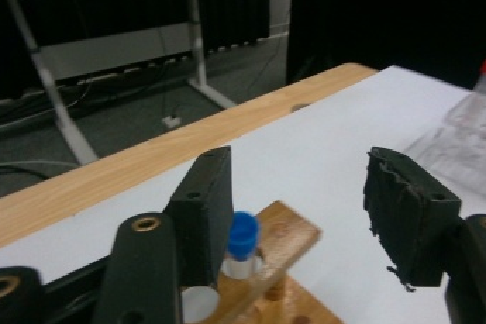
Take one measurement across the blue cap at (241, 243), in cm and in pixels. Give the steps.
Real size ≈ 2.1 cm
Opposite edges: (238, 260), (249, 213)
Apparent size = √((249 − 238)² + (260 − 213)²) = 48 px
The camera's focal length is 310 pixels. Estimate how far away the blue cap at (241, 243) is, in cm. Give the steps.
Depth = focal length × real size / apparent size = 310 × 2.1 / 48 = 13.6 cm
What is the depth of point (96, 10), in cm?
158.2
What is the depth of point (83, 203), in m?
0.319
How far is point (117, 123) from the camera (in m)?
1.518
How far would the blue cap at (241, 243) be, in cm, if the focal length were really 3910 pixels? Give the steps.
Depth = focal length × real size / apparent size = 3910 × 2.1 / 48 = 171.1 cm
